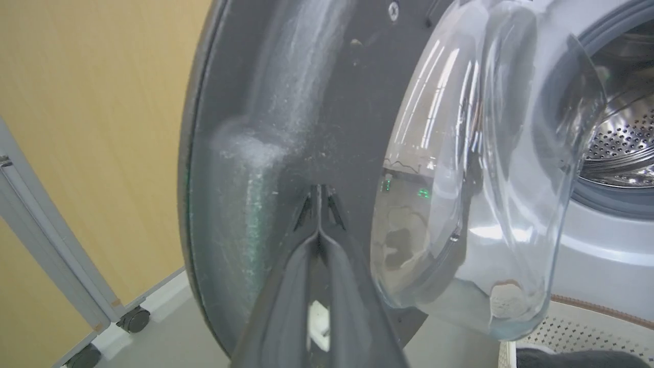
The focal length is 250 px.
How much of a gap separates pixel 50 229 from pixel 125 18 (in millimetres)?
383

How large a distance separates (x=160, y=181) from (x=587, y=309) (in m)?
0.865

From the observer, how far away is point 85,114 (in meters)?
0.395

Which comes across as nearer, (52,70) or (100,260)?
(52,70)

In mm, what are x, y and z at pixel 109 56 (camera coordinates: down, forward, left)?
(-202, 393, 355)

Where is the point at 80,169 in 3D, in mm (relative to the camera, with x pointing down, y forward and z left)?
(-16, 413, 420)

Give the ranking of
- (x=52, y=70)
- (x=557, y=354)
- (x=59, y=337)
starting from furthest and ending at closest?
1. (x=59, y=337)
2. (x=557, y=354)
3. (x=52, y=70)

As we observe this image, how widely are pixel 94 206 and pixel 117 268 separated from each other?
15.2 cm

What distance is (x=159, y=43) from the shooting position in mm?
450

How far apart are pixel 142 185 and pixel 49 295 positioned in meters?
0.257

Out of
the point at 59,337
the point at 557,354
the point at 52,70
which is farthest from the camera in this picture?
the point at 59,337

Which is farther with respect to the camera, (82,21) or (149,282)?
(149,282)

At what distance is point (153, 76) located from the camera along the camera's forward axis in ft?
1.502

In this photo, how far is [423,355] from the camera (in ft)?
1.712

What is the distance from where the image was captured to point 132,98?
0.438m

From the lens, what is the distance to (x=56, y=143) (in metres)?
0.379

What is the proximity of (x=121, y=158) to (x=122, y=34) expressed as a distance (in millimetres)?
216

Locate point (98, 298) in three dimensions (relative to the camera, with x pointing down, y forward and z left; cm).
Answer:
(25.2, 50.1, 47.4)

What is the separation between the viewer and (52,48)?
0.338 metres

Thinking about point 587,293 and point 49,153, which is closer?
point 49,153

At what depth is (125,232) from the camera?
1.635ft

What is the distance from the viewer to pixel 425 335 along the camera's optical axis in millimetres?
554

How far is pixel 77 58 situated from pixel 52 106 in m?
0.084
